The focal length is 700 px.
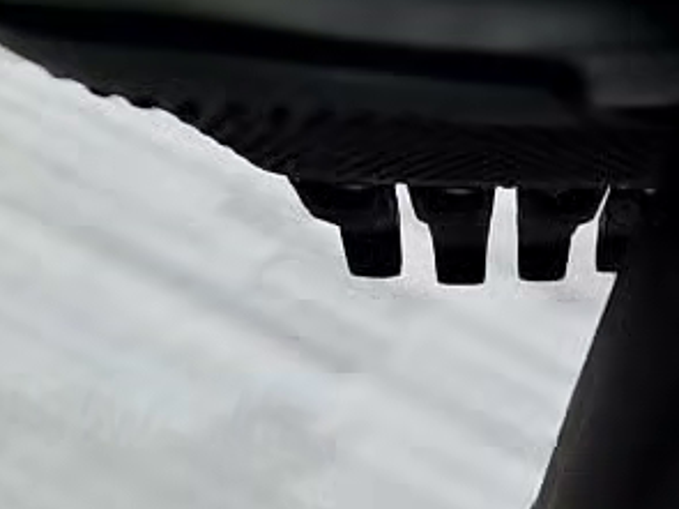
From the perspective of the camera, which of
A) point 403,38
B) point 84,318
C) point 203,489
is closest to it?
point 403,38

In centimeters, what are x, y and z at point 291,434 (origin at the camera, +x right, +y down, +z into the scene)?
(-4.8, 17.8, 70.3)

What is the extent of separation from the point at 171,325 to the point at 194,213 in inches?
6.22

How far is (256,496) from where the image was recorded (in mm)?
660

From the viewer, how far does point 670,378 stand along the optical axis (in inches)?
2.19

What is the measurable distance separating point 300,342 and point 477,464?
233 mm

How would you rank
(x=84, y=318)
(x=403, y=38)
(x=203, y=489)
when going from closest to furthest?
(x=403, y=38)
(x=203, y=489)
(x=84, y=318)

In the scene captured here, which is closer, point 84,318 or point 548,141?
point 548,141

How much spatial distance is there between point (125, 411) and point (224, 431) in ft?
0.31

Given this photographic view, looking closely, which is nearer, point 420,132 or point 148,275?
point 420,132

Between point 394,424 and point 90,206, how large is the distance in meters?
0.44

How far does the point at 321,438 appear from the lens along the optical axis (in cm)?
69.9

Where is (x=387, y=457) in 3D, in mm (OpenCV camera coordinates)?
(45, 201, 683)

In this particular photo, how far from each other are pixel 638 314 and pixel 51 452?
2.351ft

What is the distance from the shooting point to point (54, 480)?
677 mm

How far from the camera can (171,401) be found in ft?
2.39

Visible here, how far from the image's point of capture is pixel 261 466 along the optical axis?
2.232 feet

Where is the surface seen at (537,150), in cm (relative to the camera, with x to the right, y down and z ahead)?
(1.9, -1.0, 6.6)

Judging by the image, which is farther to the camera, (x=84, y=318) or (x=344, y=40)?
(x=84, y=318)

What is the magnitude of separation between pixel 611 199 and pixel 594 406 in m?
0.07

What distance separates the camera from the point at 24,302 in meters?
0.81

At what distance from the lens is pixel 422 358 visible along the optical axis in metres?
0.76

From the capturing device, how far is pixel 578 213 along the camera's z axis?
126mm
